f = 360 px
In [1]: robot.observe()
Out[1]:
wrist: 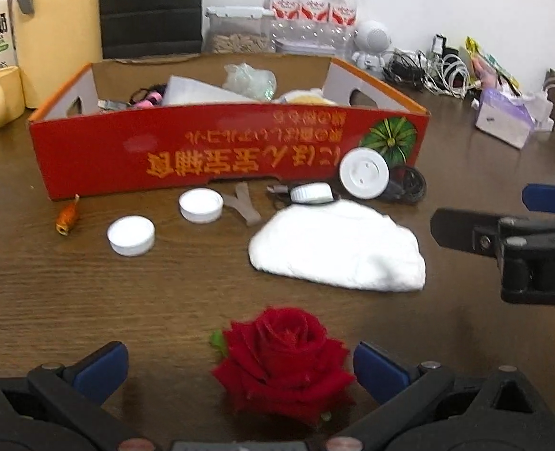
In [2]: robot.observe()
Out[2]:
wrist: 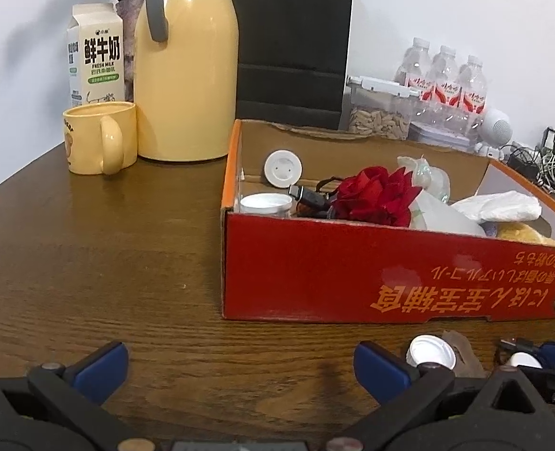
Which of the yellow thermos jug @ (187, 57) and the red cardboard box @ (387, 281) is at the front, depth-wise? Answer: The red cardboard box.
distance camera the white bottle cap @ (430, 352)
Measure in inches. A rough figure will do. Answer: Roughly 7 in.
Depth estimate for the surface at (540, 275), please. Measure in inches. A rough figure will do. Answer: Roughly 8 in.
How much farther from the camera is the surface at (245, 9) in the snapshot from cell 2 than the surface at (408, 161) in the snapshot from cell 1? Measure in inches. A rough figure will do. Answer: 7 in.
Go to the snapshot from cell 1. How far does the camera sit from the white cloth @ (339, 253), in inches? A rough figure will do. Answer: Roughly 8 in.
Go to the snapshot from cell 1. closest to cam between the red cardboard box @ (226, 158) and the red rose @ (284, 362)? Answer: The red rose.
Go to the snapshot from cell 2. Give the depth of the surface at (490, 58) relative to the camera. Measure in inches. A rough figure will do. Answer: Roughly 24 in.
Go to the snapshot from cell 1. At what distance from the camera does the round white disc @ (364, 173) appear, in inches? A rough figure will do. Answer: Roughly 11 in.
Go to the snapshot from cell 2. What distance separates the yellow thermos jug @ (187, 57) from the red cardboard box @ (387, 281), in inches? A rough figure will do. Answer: Roughly 13 in.
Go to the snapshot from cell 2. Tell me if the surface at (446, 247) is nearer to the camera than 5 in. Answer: No.
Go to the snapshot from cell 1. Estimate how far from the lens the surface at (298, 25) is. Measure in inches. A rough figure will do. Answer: Roughly 25 in.
